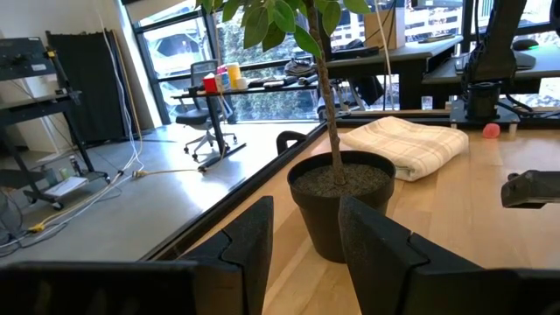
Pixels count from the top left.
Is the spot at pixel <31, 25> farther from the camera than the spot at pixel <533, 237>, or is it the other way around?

the spot at pixel <31, 25>

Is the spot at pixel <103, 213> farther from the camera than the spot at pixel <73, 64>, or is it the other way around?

the spot at pixel <73, 64>

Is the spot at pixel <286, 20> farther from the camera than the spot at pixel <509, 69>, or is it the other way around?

the spot at pixel <509, 69>

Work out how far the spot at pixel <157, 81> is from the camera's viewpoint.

approximately 4.37 metres

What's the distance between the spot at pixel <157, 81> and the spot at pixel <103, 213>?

approximately 2.66 metres

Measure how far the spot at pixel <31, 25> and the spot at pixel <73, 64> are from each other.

approximately 0.56 metres

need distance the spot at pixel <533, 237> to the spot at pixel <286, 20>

approximately 0.35 metres

